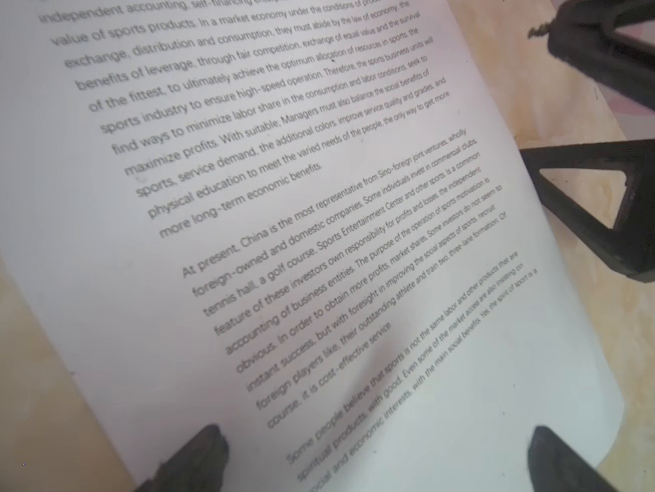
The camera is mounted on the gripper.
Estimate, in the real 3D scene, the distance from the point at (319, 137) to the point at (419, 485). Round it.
about 0.13 metres
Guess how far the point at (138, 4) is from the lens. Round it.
about 0.11 metres
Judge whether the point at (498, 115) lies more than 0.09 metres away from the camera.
yes
